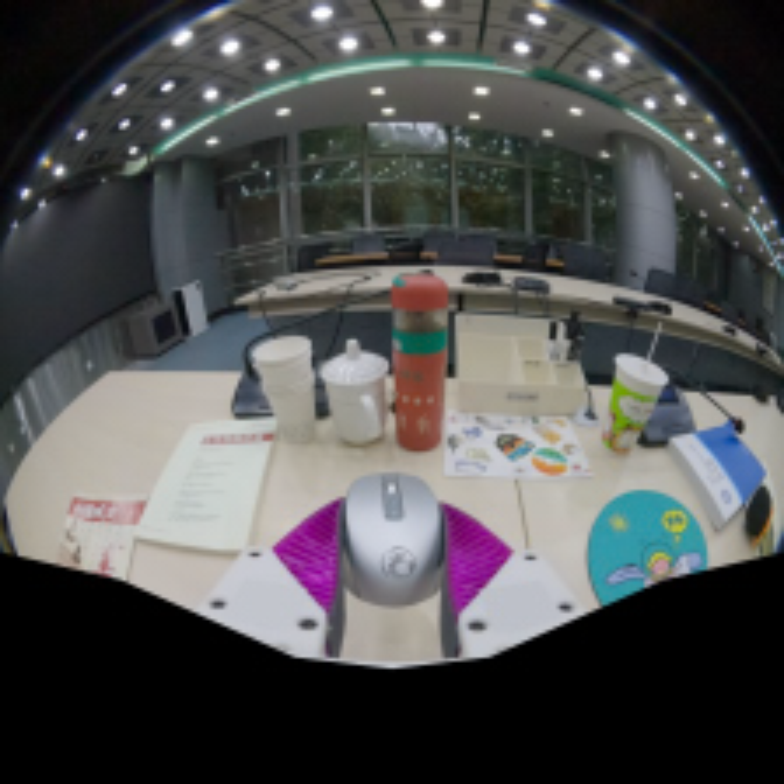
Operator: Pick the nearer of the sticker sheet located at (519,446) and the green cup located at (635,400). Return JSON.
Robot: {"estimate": "green cup"}
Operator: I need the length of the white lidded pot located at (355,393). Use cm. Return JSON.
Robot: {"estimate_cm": 13.6}
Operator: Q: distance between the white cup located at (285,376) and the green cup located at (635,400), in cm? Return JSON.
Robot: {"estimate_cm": 46.4}
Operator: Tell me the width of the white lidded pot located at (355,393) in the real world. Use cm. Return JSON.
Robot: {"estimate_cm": 7.1}
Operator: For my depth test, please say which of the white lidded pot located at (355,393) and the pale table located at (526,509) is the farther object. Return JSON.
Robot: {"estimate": "white lidded pot"}
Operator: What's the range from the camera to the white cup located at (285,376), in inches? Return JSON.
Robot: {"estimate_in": 14.9}
